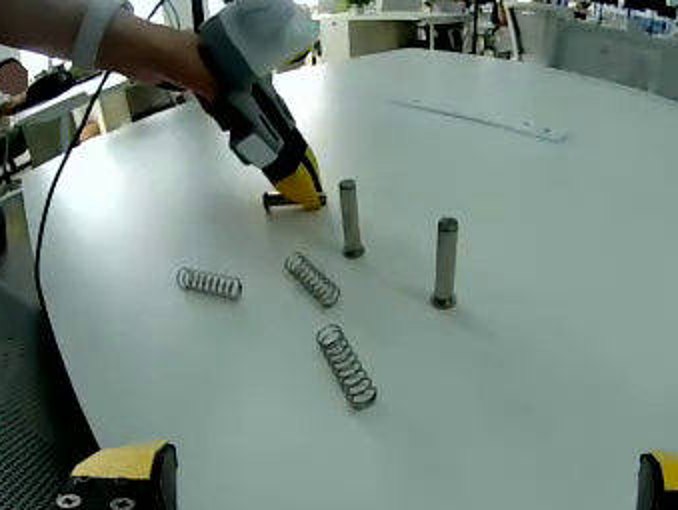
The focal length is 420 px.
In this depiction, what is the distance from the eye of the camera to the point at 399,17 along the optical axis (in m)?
3.332

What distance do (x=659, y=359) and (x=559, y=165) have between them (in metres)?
0.292

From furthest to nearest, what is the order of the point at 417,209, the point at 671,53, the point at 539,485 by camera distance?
the point at 671,53
the point at 417,209
the point at 539,485

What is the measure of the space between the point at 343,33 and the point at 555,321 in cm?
386.2

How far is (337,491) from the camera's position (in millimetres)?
166

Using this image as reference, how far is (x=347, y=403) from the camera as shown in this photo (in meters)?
0.206

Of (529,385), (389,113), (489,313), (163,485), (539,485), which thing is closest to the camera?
(163,485)

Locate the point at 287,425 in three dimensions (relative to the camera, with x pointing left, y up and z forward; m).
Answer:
(0.027, -0.084, 0.198)

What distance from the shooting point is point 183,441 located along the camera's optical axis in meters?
0.193

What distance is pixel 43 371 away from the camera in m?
0.243

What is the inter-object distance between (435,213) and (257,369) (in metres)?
0.205

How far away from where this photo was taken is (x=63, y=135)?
6.579 feet

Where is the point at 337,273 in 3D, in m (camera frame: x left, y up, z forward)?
(0.001, -0.013, 0.298)

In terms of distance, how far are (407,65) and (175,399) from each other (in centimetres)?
98.1

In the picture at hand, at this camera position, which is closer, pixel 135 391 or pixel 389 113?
pixel 135 391

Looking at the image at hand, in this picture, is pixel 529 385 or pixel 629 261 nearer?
pixel 529 385

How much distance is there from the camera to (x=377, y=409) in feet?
0.661

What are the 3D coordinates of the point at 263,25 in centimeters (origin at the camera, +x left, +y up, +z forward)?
(5.6, 15.6, 25.7)

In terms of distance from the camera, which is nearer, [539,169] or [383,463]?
[383,463]

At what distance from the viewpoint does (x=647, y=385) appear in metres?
0.181

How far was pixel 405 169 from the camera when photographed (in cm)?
43.8

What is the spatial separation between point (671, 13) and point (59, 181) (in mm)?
6317

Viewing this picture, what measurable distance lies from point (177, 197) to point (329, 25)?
3.790m
